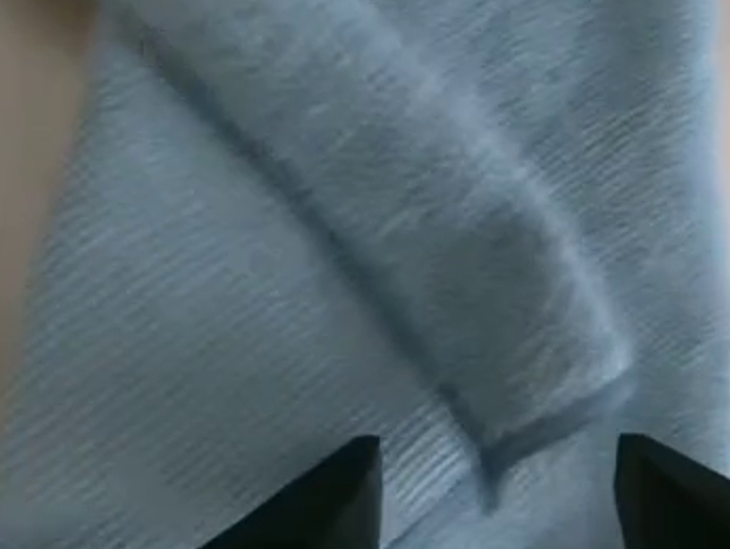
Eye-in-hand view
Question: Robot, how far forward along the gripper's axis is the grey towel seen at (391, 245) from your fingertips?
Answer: 0.034 m from the fingertips.

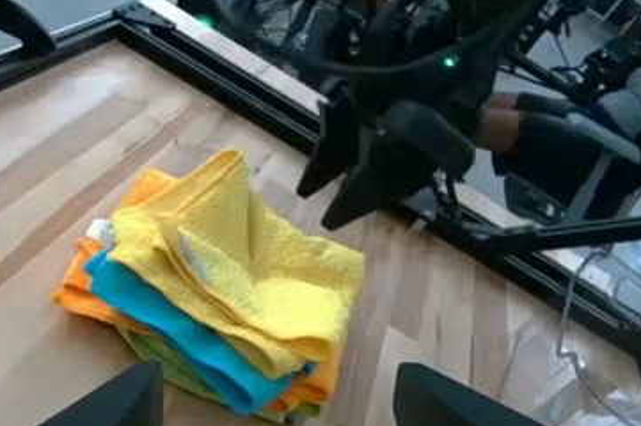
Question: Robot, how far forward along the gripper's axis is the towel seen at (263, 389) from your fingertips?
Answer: 0.207 m from the fingertips.

